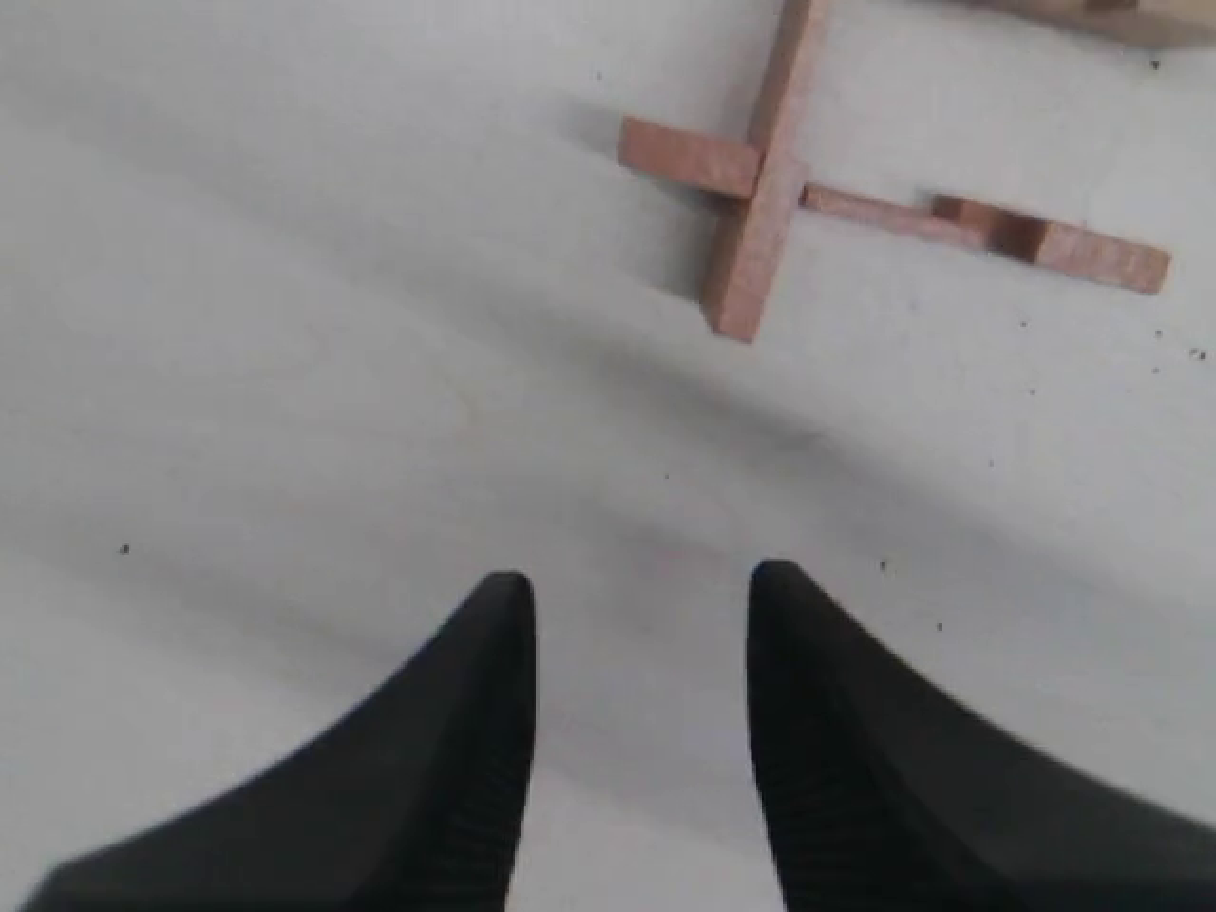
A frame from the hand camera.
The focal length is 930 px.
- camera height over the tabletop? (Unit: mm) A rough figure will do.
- Approx. 151 millimeters
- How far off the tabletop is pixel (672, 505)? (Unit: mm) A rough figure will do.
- Approx. 0 millimeters
